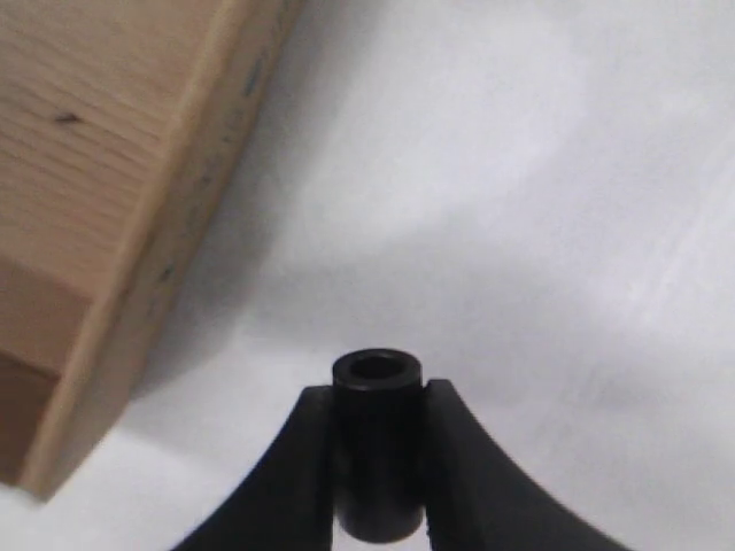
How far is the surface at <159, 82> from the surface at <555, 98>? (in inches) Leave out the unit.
4.4
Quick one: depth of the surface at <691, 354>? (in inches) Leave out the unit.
7.2
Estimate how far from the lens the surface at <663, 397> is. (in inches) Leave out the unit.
7.3
